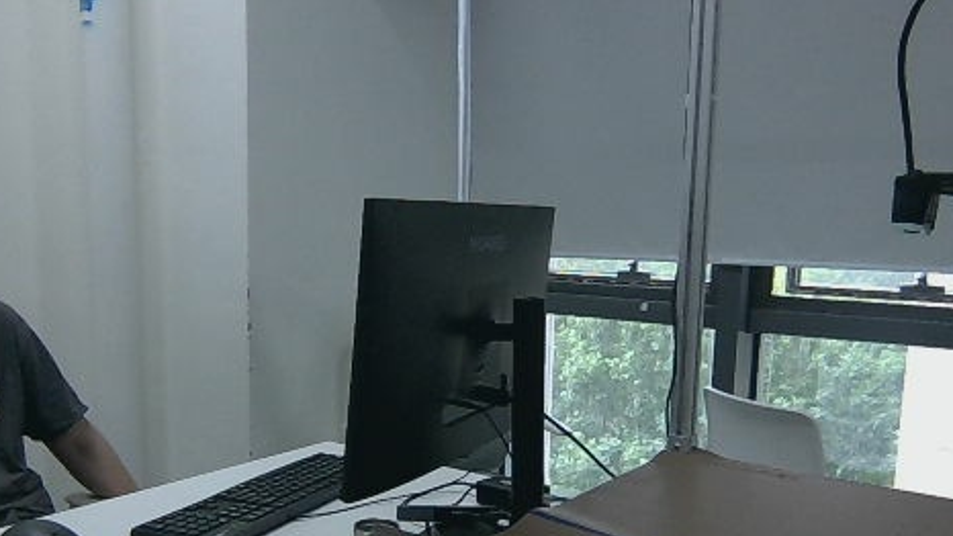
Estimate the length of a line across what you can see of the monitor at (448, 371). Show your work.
Actual size ≈ 31.3 cm
Endpoints: (444, 463), (458, 204)
Size in the image = √((458 − 444)² + (463 − 204)²) = 259 px
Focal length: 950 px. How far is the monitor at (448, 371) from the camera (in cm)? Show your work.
Distance = focal length × actual size ÷ size in the image = 950 × 31.3 ÷ 259 = 114.8 cm
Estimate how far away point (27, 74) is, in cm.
232.5
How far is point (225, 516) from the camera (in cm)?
128.6
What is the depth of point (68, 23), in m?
2.394
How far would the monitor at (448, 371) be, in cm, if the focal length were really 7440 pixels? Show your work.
Distance = focal length × actual size ÷ size in the image = 7440 × 31.3 ÷ 259 = 899.1 cm
